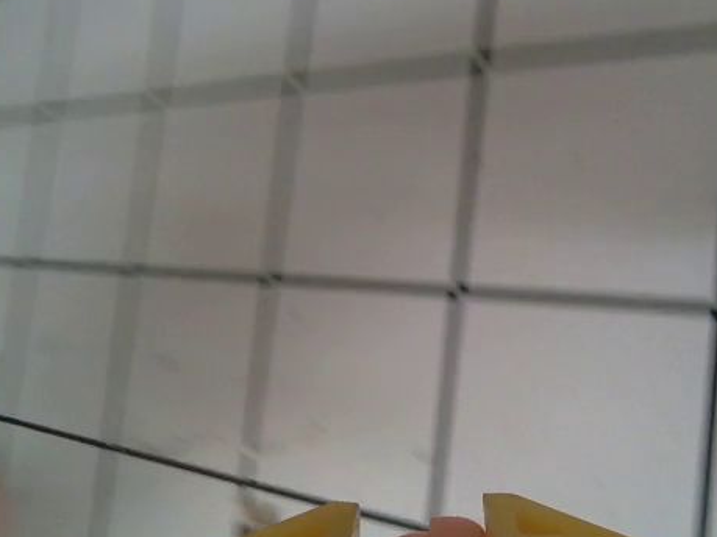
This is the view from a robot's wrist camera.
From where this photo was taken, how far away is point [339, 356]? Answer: about 28.2 centimetres
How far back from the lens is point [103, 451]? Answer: about 35.2 centimetres
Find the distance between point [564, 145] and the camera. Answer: about 24.3 centimetres
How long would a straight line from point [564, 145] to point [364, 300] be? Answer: about 10.8 centimetres
